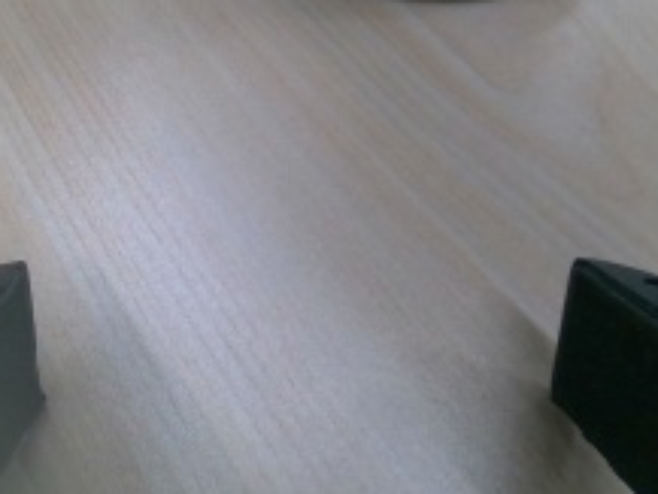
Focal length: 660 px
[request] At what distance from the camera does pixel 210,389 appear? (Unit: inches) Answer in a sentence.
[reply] I'd say 4.0 in.
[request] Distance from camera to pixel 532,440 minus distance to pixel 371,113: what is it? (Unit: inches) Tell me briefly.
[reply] Close to -1.1 in.
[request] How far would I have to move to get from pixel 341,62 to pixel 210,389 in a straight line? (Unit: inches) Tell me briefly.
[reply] Roughly 2.9 in.
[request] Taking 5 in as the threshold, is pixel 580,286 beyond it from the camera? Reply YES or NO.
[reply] NO
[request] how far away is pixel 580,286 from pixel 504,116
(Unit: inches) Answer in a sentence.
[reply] It comes to 2.2 in.
